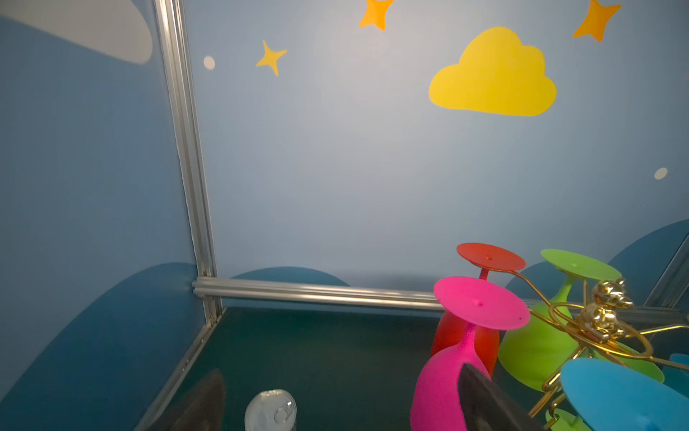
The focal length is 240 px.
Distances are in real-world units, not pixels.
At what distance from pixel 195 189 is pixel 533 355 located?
25.35 inches

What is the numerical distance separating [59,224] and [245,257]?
327mm

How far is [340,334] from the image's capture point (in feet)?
1.85

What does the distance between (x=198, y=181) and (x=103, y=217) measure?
0.621ft

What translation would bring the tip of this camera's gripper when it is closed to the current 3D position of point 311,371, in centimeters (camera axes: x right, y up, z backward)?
(-5.3, -19.0, -38.4)

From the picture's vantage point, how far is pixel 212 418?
82 millimetres

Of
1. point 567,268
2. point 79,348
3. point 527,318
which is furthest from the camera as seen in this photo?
point 79,348

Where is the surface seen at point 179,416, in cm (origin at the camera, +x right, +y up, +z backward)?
(-4.7, -4.8, -7.2)

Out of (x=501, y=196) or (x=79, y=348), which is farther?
(x=501, y=196)

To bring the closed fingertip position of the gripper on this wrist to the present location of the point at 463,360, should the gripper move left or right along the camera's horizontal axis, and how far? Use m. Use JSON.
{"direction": "right", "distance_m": 0.116}

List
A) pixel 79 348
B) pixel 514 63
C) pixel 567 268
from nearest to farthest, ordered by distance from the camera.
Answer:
pixel 567 268
pixel 79 348
pixel 514 63

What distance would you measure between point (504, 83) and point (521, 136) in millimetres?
106

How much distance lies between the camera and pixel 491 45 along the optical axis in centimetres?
44.1

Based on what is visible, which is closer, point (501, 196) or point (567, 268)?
point (567, 268)

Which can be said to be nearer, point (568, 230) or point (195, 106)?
point (195, 106)

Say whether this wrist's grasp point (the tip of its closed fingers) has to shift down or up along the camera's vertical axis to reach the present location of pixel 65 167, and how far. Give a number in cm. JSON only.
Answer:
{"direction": "up", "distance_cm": 13.6}

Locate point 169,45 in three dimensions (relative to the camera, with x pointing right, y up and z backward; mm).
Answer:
(-294, 317, -423)

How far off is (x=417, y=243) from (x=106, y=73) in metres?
0.62

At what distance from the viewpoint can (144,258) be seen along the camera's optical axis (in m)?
0.43

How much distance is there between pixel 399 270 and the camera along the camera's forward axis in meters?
0.62

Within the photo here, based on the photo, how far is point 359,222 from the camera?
56.7 cm

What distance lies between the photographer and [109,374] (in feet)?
1.21

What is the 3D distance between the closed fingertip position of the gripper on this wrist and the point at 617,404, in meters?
0.16

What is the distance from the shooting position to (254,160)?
1.674 feet

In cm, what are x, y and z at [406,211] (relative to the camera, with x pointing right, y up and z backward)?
(15.5, 5.9, -56.0)

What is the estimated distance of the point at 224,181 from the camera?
52.7cm

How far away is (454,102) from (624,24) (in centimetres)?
29.9
